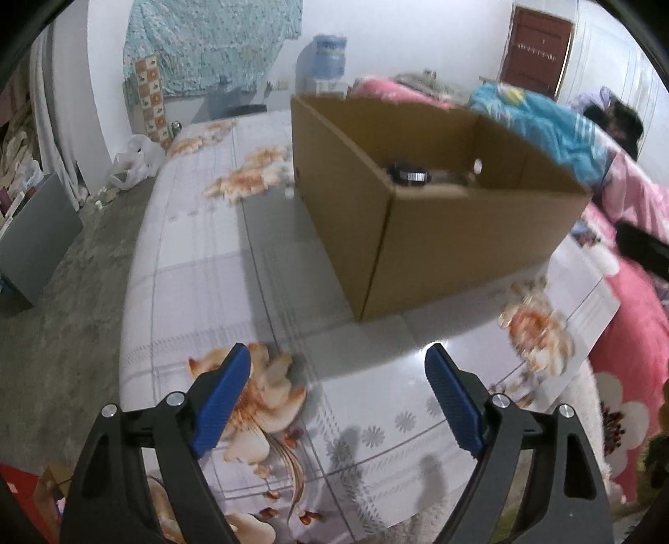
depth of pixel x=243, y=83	140.9 centimetres.
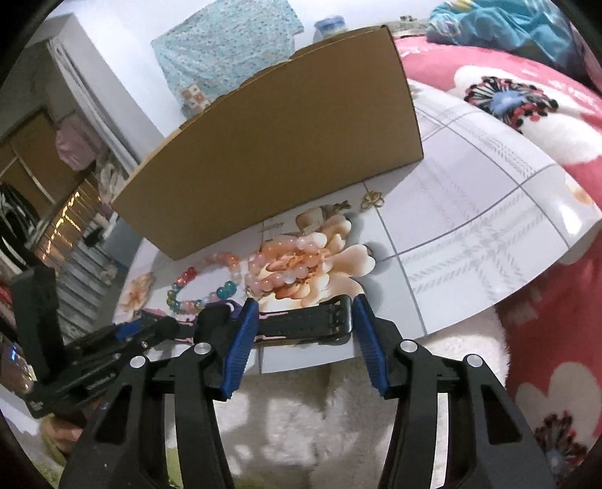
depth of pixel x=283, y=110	13.8 centimetres.
